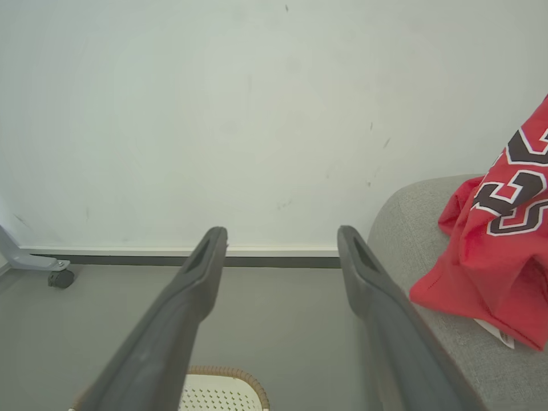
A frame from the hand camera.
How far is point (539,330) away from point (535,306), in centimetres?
Best guess: 1.8 cm.
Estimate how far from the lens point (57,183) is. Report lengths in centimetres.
It's 76.3 cm away.
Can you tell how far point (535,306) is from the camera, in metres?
Maybe 0.180 m.
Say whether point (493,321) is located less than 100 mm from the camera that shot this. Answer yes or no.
No.
